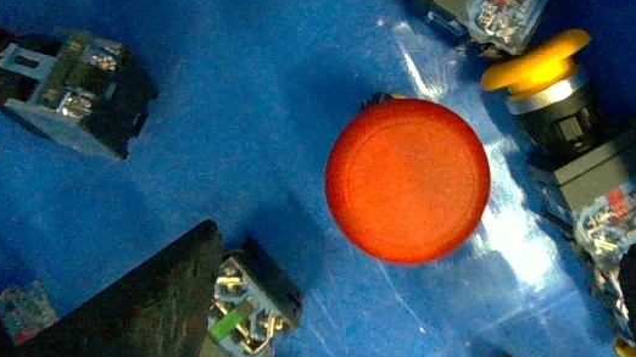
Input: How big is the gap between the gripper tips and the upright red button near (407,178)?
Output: Approx. 1.4 cm
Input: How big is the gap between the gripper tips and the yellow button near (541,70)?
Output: Approx. 7.5 cm
